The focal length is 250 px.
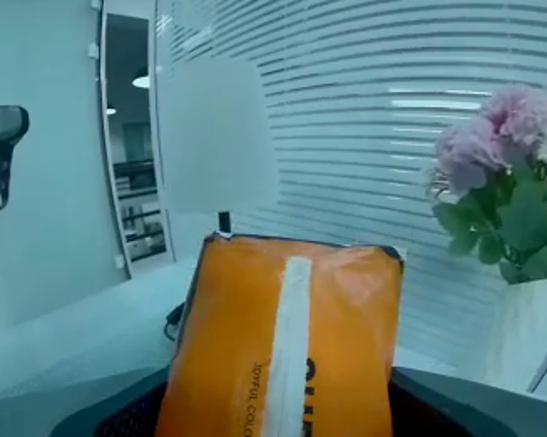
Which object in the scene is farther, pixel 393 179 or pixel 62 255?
pixel 62 255

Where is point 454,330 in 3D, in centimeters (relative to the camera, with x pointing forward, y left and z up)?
(34.4, -30.5, -18.4)

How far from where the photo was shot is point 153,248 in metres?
2.416

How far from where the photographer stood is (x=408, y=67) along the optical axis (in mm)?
335

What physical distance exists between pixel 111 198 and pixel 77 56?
0.890 meters

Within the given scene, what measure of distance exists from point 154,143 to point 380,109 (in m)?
0.746

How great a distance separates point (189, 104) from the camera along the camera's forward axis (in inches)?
10.86

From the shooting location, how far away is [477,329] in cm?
31.6

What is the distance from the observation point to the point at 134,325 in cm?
37.8

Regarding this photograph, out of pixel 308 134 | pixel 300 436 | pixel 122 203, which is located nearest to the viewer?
pixel 300 436

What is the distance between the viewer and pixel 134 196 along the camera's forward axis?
206.6 centimetres

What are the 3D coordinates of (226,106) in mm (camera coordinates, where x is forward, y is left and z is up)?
(269, 52, 124)

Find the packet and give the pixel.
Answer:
[278, 431]

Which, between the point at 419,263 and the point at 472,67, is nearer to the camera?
the point at 472,67

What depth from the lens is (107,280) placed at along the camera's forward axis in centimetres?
148.2

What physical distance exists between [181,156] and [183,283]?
315 mm

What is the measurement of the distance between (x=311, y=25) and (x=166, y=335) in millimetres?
611

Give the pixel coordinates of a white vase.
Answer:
(527, 323)

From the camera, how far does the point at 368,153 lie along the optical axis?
409mm
